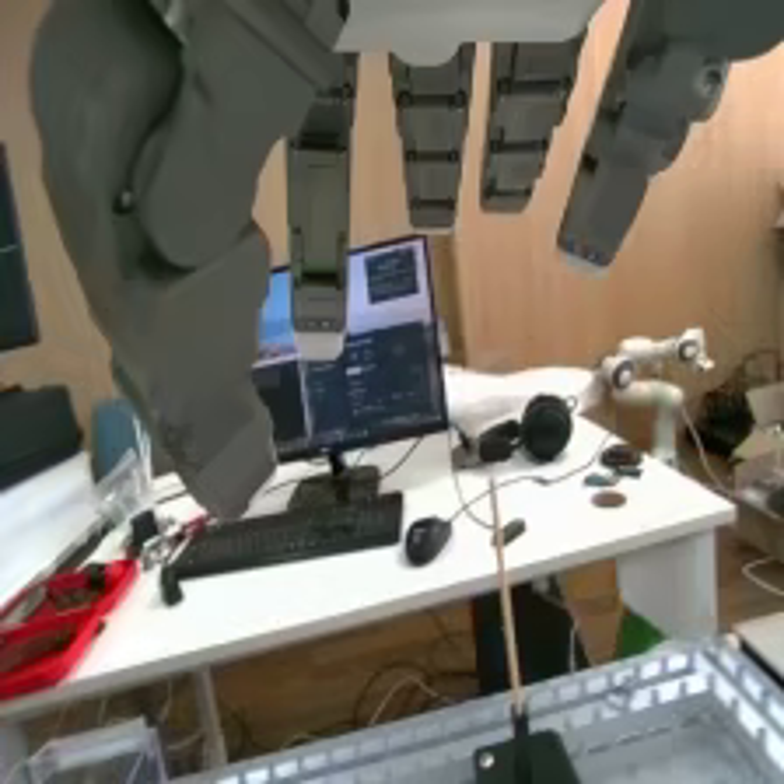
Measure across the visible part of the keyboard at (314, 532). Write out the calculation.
True size: about 42.4 cm
Edge pixels: (185, 554), (399, 518)
Size in pixels = sqrt((399 - 185)^2 + (554 - 518)^2) = 217 px
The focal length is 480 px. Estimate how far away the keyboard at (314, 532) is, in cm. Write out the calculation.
Depth = focal length * true size / size in pixels = 480 * 42.4 / 217 = 93.8 cm
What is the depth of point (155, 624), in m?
0.765
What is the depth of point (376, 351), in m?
1.040
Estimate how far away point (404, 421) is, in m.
1.036
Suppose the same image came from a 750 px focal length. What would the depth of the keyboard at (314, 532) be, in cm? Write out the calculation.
Depth = focal length * true size / size in pixels = 750 * 42.4 / 217 = 146.5 cm
